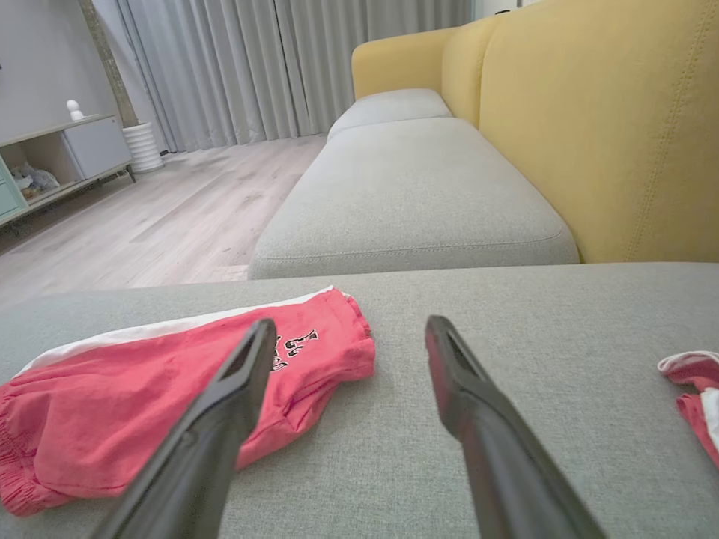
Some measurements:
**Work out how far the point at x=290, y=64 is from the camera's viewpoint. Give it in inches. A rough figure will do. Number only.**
134

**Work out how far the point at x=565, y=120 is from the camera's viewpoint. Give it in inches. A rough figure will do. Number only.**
27

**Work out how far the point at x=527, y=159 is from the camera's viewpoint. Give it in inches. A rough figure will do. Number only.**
36

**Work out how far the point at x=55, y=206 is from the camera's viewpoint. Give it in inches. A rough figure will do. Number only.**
100

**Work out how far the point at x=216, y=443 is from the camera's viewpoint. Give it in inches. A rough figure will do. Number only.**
3

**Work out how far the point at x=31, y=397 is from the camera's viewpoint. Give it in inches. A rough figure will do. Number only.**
9

